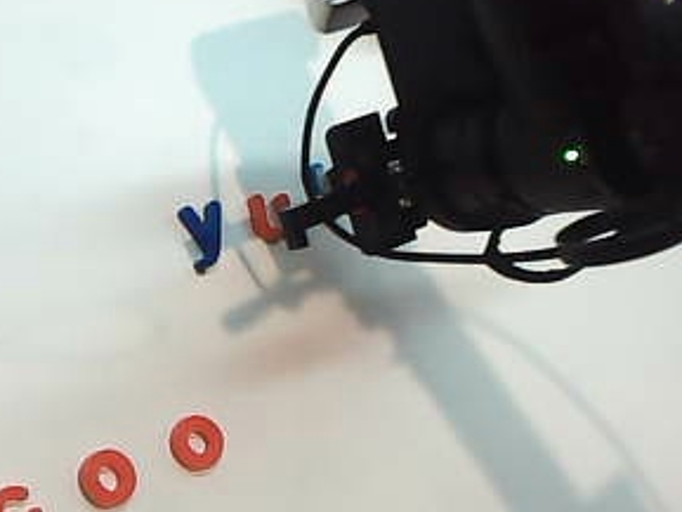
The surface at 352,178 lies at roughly 449 millimetres from the camera.
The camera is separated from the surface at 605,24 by 344 millimetres.
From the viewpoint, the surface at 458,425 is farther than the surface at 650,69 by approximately 230 millimetres.
